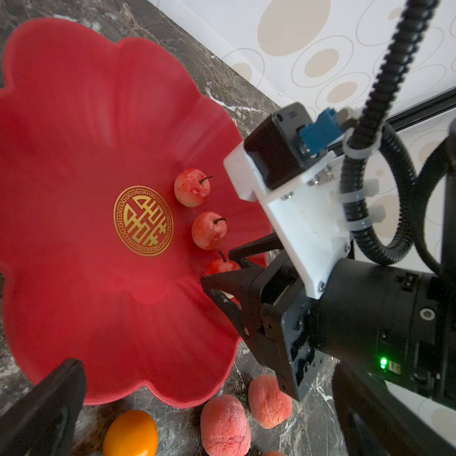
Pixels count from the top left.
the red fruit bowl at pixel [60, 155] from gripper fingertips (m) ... 0.165
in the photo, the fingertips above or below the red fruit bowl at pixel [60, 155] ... below
